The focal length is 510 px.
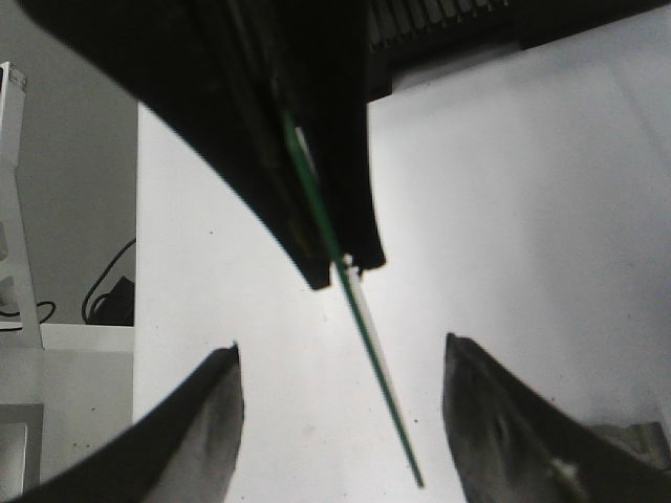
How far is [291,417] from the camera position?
0.28 m

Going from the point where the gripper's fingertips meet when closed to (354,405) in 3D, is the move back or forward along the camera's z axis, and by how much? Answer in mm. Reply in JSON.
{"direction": "forward", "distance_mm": 151}

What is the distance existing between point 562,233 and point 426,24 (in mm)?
149

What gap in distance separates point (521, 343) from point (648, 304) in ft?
0.20

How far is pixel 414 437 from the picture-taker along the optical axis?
0.830 ft

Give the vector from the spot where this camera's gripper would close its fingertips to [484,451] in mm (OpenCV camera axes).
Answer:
(23, 4, -27)

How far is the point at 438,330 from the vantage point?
0.27 m

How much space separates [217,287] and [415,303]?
124mm

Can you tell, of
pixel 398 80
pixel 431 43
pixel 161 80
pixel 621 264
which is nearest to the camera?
pixel 161 80

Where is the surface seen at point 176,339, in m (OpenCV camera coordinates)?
(-0.095, 0.061, 0.315)

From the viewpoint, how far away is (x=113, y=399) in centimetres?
64.5

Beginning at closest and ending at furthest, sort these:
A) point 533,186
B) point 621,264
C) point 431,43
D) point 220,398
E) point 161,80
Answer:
point 161,80 < point 220,398 < point 621,264 < point 533,186 < point 431,43

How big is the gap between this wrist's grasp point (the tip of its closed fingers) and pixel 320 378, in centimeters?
16.8

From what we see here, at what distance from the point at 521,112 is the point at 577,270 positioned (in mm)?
103

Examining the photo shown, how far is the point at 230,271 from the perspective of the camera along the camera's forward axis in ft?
1.06

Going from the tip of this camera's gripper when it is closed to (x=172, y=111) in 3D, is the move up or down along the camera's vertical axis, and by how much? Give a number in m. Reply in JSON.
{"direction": "up", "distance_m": 0.051}

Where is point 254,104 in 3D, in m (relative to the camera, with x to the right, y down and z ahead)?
(-0.012, -0.021, 0.080)

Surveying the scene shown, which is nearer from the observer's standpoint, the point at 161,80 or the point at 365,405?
the point at 161,80

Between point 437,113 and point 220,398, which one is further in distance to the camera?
point 437,113

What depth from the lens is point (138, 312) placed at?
33.2 cm

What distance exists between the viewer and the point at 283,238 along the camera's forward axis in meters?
0.10

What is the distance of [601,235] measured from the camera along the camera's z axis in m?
0.27

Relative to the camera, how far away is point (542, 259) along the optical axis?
0.27 metres

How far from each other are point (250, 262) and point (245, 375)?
0.227 feet

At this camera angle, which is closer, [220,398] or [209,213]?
[220,398]

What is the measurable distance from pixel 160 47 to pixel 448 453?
0.23m

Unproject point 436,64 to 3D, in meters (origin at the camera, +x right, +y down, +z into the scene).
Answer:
(0.067, -0.113, 0.335)
